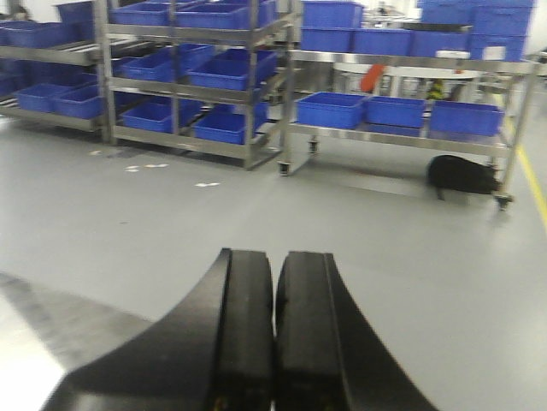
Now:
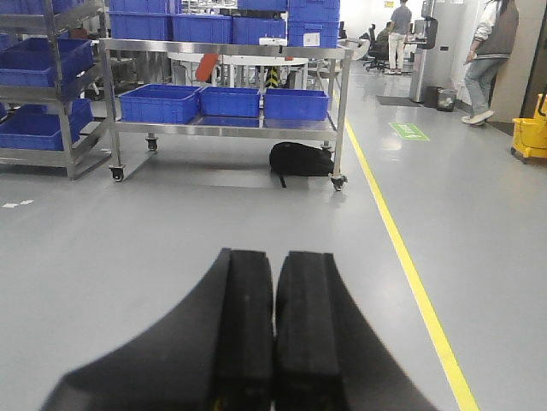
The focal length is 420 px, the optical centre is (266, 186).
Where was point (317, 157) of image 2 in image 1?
[480, 174]
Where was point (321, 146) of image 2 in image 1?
[486, 163]
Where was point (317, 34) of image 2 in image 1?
[501, 48]
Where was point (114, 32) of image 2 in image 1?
[303, 44]
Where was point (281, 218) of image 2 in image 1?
[440, 228]
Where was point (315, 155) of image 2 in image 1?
[479, 171]
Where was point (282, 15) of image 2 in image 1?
[463, 29]
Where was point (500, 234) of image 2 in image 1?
out of view
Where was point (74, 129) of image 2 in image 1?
[254, 128]
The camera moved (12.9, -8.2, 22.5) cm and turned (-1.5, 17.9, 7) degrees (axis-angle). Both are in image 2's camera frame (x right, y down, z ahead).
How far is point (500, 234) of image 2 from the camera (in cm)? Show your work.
Match in image 1: out of view, so can't triangulate
Estimated depth ≈ 220.4 cm
